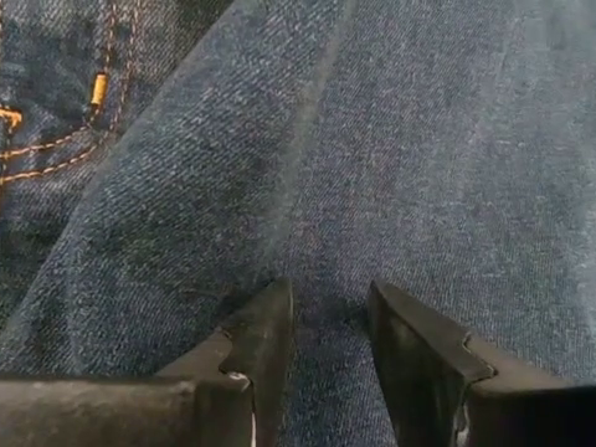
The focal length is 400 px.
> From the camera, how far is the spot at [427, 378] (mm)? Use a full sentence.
The distance between the lens and the spot at [427, 378] is 69mm.
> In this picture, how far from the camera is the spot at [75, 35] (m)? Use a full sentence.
The distance between the lens and the spot at [75, 35] is 0.102m.
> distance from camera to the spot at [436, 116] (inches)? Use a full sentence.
The estimated depth of the spot at [436, 116] from the camera is 5.0in.
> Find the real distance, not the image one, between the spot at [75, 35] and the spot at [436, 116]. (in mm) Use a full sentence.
The 3D distance between the spot at [75, 35] and the spot at [436, 116] comes to 105mm.
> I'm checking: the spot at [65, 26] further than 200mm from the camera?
no
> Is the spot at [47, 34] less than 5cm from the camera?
no
